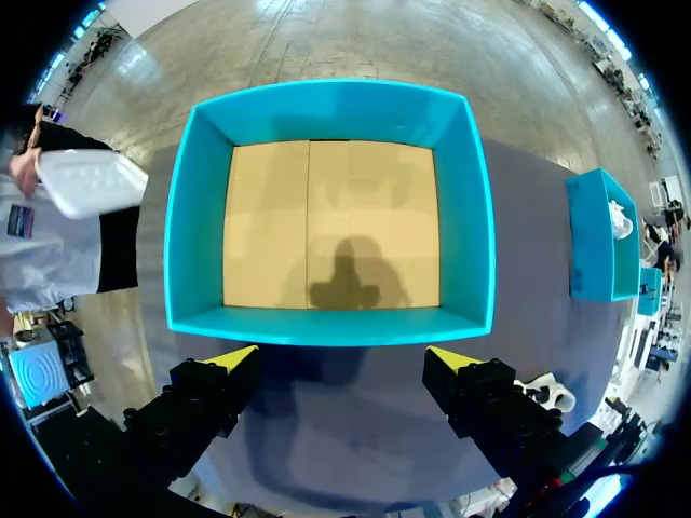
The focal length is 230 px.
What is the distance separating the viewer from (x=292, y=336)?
0.698 feet

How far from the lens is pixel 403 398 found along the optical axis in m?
0.347

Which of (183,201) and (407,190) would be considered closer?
(183,201)

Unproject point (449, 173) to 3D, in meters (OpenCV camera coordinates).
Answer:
(0.157, -0.135, 0.293)

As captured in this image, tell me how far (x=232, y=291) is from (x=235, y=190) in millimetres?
171

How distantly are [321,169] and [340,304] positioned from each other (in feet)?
0.707

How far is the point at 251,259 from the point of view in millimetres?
344

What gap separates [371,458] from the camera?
1.136ft

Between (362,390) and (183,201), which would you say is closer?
(183,201)

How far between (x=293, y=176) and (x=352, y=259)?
165 millimetres

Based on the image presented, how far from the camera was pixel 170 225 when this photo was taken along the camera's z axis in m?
0.211

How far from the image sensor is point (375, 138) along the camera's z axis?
33.6cm

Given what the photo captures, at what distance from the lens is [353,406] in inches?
13.65

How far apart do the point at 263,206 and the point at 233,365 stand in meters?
0.305

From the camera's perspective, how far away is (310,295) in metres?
0.343

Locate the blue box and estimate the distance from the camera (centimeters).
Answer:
(335, 323), 26.7 centimeters

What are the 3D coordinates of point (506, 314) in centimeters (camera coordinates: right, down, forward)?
(31.2, 9.6, 34.9)

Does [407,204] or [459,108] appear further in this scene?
[407,204]
